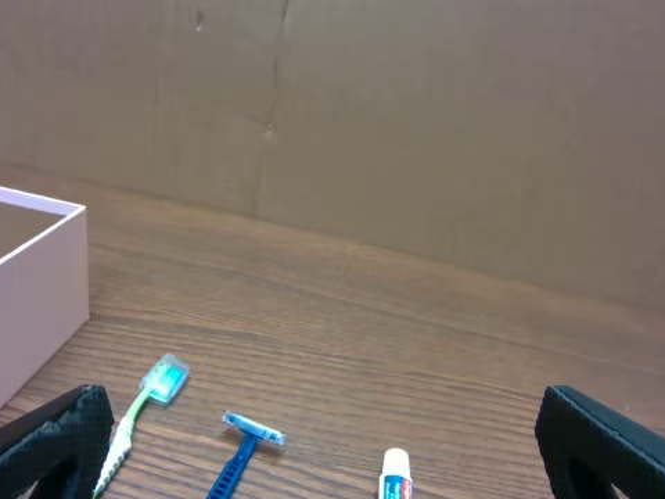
Q1. If a line-scan sensor read this frame column by column starting from the right edge, which would it capture first, the toothpaste tube at (396, 465) or the blue razor at (258, 431)?
A1. The toothpaste tube

Q2. A person facing toward the camera: which side of the blue razor at (258, 431) is the toothpaste tube at (396, 465) on for them, left or right?
A2. Left

